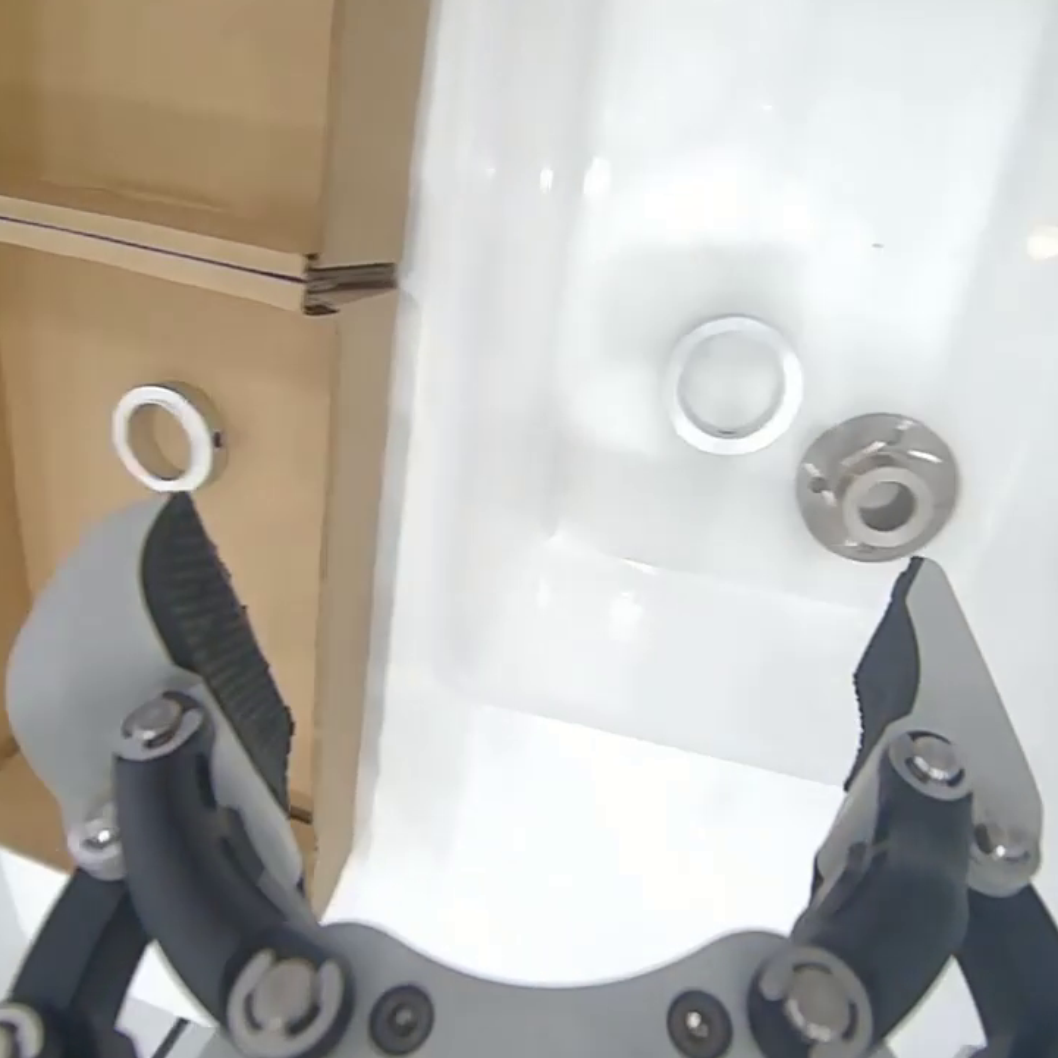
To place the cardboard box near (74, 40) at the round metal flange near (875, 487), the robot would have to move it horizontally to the right in the image.
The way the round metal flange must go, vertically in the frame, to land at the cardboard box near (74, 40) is up.
